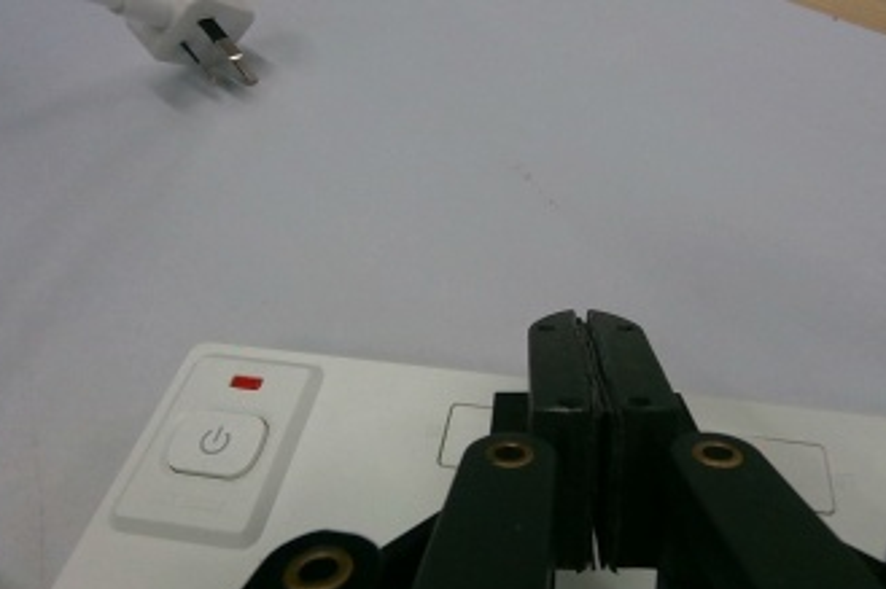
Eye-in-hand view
Cropping slivers off the image's upper edge, which object is lost sooner, the power button located at (219, 437) or the plug?
Answer: the plug
Is the plug closer to the image's left edge than to its right edge?
Answer: yes
Towing the power button located at (219, 437) and the plug away from the lens together, is the power button located at (219, 437) the trailing one?
Answer: yes
To get the plug sharp after focusing on the power button located at (219, 437), would the focus have to move closer in?
Answer: no
